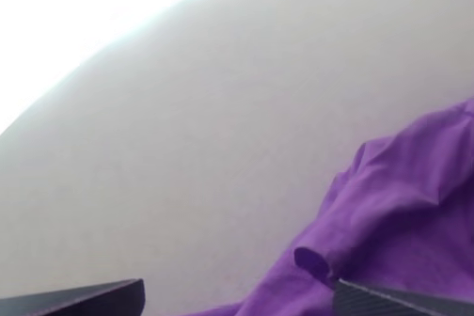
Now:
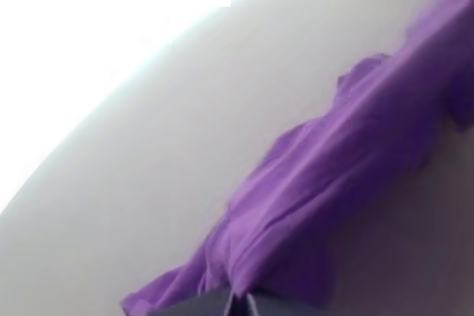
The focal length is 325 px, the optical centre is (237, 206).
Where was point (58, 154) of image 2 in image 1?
[53, 98]
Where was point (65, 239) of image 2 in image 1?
[44, 217]
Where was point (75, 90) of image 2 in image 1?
[89, 19]
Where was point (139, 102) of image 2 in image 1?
[167, 47]
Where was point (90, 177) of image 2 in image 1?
[87, 138]
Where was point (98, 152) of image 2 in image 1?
[102, 106]
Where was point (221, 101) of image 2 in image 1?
[276, 70]
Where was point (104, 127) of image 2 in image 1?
[116, 73]
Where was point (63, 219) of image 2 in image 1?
[45, 189]
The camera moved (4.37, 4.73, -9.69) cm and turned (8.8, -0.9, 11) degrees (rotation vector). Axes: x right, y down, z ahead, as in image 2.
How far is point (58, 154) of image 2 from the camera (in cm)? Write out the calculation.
Match in image 1: (53, 98)
Lens distortion: too large to triangulate
Depth: about 44.7 cm
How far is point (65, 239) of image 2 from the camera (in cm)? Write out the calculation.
Match in image 1: (44, 217)
Lens distortion: too large to triangulate
Depth: about 37.1 cm
